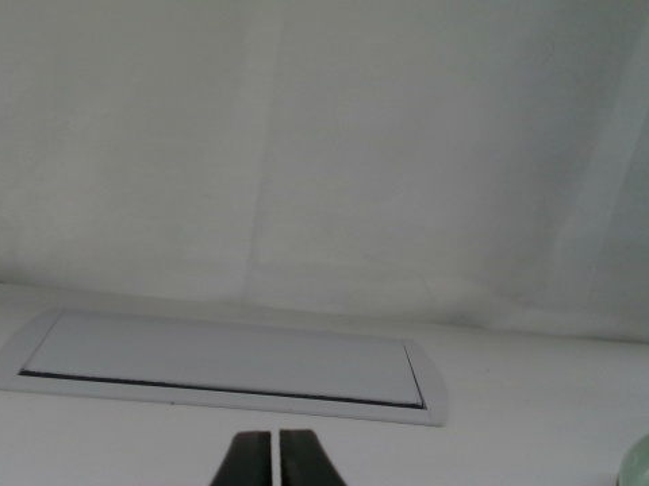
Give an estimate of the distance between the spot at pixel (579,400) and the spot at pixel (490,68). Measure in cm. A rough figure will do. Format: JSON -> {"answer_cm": 28}
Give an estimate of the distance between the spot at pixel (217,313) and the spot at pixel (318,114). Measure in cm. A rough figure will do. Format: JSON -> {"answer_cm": 21}
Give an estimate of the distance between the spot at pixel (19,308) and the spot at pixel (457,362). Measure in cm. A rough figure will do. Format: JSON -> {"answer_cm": 39}
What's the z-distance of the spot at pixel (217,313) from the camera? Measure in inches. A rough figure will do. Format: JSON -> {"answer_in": 22}
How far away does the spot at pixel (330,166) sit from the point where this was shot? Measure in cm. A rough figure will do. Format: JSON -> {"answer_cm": 53}
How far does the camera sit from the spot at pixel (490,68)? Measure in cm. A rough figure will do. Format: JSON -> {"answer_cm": 50}
